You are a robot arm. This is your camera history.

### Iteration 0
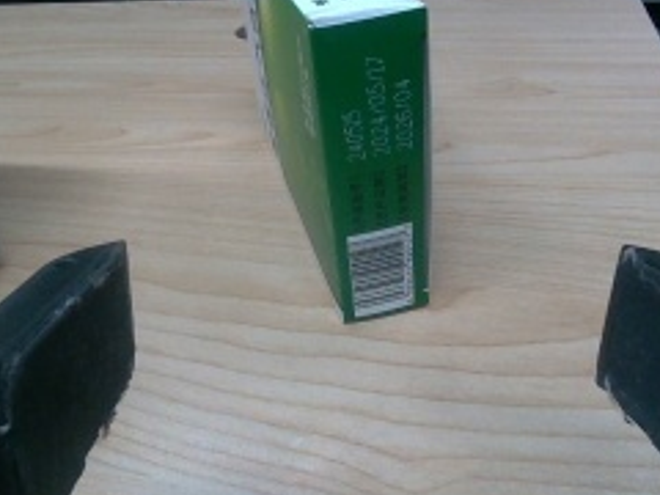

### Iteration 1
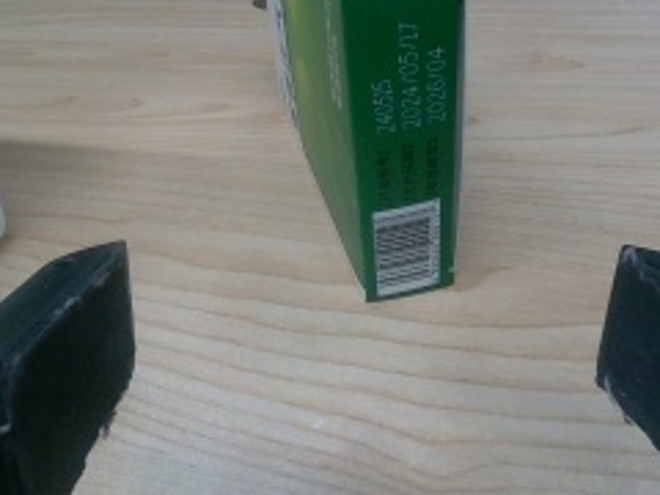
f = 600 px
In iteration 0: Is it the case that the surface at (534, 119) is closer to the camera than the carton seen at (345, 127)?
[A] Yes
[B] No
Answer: B
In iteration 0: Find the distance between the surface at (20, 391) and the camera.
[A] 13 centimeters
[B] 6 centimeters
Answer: B
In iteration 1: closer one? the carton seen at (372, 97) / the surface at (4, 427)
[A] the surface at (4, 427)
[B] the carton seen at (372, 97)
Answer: A
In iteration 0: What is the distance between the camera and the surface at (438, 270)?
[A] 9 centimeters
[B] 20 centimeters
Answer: B
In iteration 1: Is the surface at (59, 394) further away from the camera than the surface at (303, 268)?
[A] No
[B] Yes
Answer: A
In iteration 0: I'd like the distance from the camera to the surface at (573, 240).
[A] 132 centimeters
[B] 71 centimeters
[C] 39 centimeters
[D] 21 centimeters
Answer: D
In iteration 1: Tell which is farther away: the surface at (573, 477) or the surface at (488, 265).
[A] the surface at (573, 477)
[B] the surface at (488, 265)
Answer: B
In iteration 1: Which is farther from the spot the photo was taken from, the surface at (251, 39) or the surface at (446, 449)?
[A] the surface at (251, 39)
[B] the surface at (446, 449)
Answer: A
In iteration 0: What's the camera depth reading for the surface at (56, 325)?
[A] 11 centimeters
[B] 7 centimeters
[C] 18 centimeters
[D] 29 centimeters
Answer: B
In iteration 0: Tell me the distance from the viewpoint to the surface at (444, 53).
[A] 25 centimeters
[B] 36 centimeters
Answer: B
